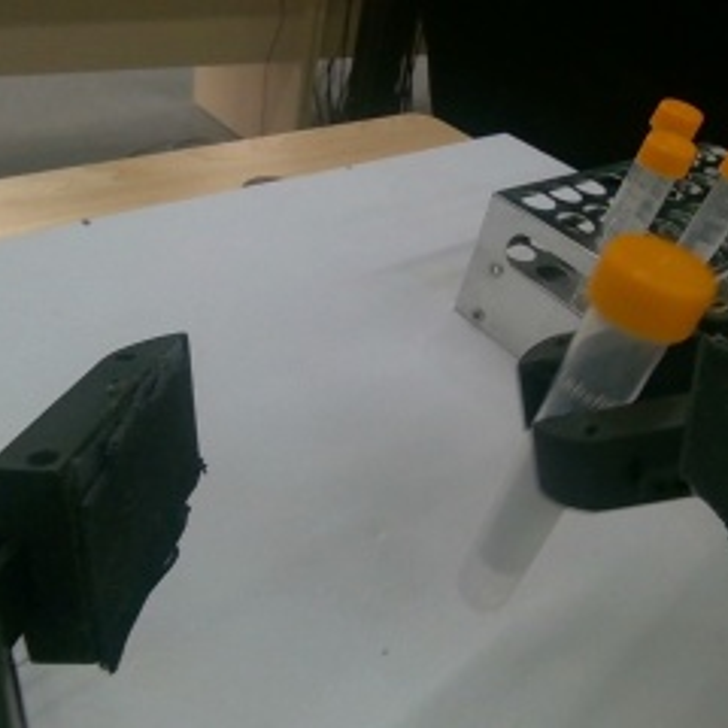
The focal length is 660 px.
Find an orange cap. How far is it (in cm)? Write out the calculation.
Location: (653, 283)
Edge pixels: (600, 258), (698, 314)
Span in the image = √((698 - 600)² + (314 - 258)²) = 113 px
Physical span ≈ 2.0 cm
Distance from the camera = focal length × physical span / span in the image = 660 × 2.0 / 113 = 11.7 cm
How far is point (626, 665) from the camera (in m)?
0.228
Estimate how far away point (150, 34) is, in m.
1.464
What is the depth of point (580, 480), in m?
0.133
